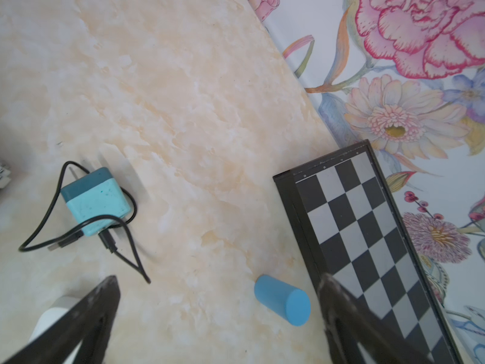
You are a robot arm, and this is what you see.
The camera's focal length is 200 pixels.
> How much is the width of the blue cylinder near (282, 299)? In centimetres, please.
3 centimetres
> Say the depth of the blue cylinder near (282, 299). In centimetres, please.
20 centimetres
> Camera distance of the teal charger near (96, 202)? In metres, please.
0.18 metres
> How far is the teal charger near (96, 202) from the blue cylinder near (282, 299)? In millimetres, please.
192 millimetres
